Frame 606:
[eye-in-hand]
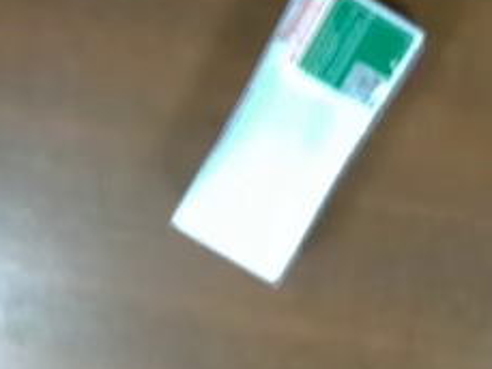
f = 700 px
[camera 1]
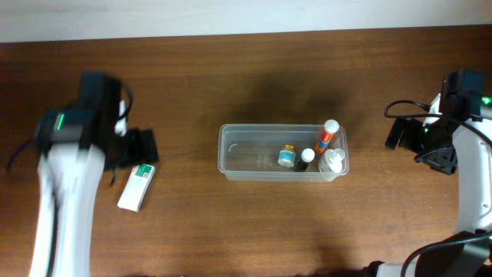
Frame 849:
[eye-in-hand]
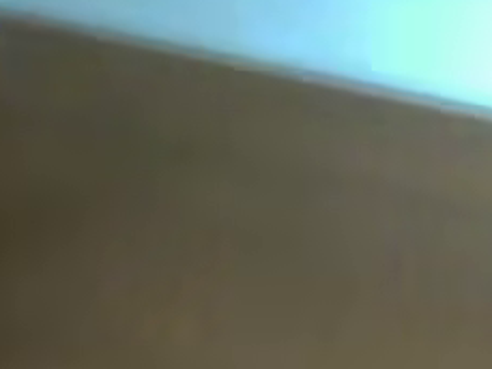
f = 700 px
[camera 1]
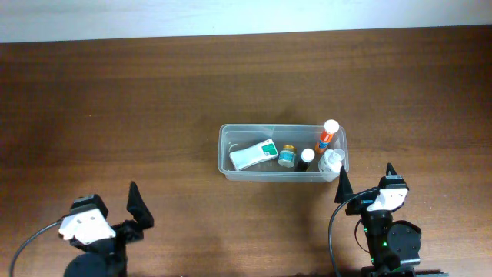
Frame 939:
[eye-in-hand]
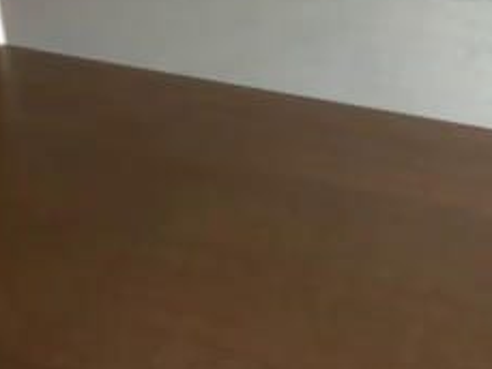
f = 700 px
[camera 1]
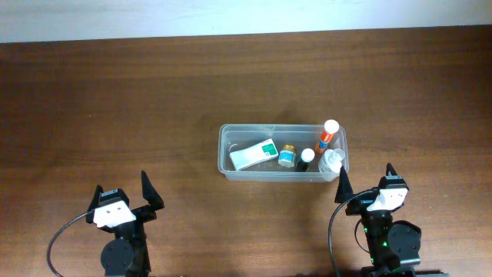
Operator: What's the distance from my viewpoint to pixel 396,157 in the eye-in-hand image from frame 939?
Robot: The scene depth at pixel 396,157 in the eye-in-hand image from frame 939 is 55.3 cm.
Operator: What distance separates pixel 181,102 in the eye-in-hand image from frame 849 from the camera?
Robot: From the lens, pixel 181,102 in the eye-in-hand image from frame 849 is about 66.8 cm away.
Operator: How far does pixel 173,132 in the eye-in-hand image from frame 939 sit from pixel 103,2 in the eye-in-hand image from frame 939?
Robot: The 3D distance between pixel 103,2 in the eye-in-hand image from frame 939 and pixel 173,132 in the eye-in-hand image from frame 939 comes to 19.5 cm.
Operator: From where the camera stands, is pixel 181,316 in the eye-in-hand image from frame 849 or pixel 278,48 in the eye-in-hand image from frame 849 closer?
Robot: Out of pixel 181,316 in the eye-in-hand image from frame 849 and pixel 278,48 in the eye-in-hand image from frame 849, closest to the camera is pixel 181,316 in the eye-in-hand image from frame 849.
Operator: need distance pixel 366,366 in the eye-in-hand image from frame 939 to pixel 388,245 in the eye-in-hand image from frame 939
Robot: The 3D distance between pixel 366,366 in the eye-in-hand image from frame 939 and pixel 388,245 in the eye-in-hand image from frame 939 comes to 11.3 cm.
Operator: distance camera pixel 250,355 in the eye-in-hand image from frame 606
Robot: Looking through the camera, pixel 250,355 in the eye-in-hand image from frame 606 is about 34.3 cm away.
